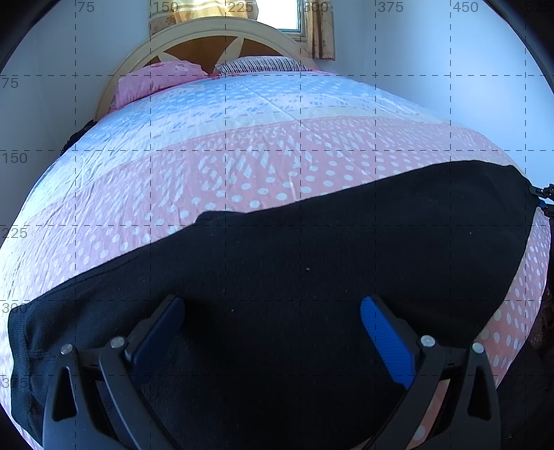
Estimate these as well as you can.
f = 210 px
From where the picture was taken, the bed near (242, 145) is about 24.9 cm away.
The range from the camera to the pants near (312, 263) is 12.2 cm.
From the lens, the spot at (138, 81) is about 81.0 cm away.
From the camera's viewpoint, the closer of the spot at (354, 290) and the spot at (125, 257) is the spot at (354, 290).
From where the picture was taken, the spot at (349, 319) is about 10.0 cm away.
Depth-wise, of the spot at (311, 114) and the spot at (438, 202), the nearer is the spot at (438, 202).
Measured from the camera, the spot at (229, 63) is 108.1 cm away.
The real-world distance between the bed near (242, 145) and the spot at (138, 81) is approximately 124.7 cm.
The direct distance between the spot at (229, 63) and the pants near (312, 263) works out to 158.0 cm.
